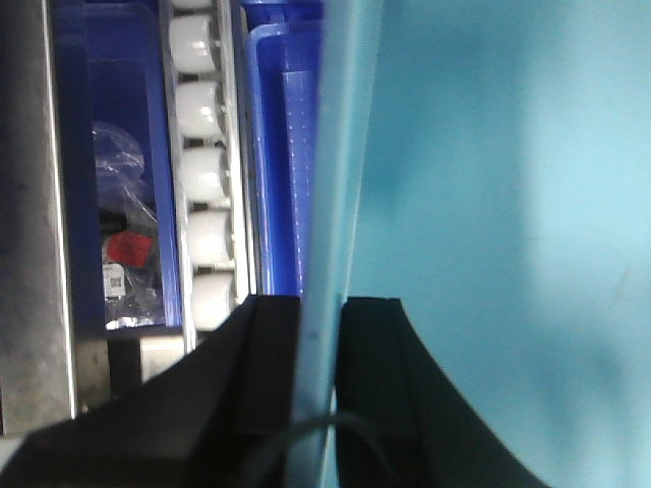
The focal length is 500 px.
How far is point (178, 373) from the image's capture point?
0.084 meters

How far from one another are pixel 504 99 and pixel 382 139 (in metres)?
0.050

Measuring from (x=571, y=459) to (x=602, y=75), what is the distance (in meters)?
0.154

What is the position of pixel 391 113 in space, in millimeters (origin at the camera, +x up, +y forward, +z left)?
(46, 214, -33)

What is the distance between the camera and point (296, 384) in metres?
0.086

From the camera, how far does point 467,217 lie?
199mm

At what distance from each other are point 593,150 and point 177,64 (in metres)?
0.212

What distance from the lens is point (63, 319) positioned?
238 mm

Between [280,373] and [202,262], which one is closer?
[280,373]

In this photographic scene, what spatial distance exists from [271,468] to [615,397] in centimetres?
17.9

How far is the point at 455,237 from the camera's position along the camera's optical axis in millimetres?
201

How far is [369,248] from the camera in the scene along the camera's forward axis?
8.36 inches

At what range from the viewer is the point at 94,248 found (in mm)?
265

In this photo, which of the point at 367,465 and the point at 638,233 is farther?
the point at 638,233

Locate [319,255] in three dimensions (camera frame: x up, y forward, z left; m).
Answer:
(-0.006, 0.094, -0.001)

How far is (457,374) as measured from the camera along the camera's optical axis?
21.6cm

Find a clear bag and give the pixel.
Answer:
(127,245)

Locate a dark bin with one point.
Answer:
(280,153)
